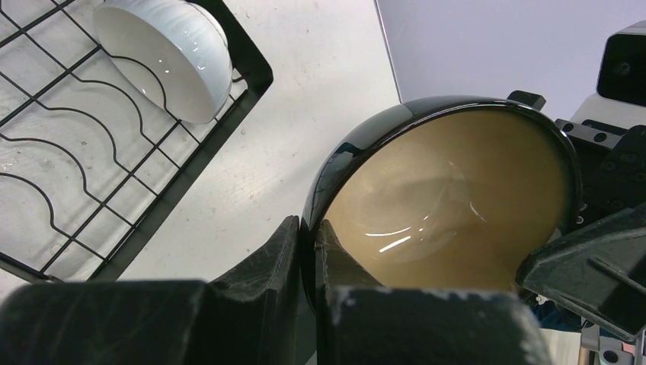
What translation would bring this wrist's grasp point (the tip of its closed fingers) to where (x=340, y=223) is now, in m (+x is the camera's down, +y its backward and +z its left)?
(0.000, -0.004, -0.014)

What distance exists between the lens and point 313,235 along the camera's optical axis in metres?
0.116

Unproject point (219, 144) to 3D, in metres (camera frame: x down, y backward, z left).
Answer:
(-0.046, -0.360, 0.112)

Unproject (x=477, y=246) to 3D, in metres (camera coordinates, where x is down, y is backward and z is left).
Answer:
(0.031, -0.170, -0.081)

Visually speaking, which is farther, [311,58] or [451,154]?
[311,58]

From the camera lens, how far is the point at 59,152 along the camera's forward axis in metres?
0.284

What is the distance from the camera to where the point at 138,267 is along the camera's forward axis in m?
0.328

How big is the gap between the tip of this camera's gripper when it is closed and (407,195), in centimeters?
5.2

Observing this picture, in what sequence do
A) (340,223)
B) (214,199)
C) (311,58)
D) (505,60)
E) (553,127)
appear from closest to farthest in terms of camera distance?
(553,127) → (340,223) → (214,199) → (311,58) → (505,60)

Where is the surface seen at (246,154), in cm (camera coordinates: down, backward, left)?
(-4.1, -42.5, 9.6)

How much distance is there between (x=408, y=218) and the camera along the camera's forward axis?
17.1 cm

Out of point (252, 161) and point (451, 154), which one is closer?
point (451, 154)

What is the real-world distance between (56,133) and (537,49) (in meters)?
0.718

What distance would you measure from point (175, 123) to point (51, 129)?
108mm

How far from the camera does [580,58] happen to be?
1.828 feet

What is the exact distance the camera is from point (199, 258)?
0.375m

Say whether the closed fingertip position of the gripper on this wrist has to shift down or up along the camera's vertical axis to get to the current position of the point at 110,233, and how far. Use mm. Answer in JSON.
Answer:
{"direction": "down", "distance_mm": 28}

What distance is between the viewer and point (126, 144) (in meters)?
0.322

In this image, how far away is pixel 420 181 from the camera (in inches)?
6.45

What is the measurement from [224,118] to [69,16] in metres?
0.163

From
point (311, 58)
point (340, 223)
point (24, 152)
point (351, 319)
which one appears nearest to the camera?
point (351, 319)

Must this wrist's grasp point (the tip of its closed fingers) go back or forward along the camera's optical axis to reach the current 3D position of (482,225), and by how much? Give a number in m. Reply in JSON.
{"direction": "forward", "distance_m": 0.020}

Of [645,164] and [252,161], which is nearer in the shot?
[645,164]

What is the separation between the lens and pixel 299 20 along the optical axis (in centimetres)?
49.8

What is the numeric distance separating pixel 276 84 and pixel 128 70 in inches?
7.68

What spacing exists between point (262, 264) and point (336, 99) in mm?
499

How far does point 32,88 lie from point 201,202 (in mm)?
179
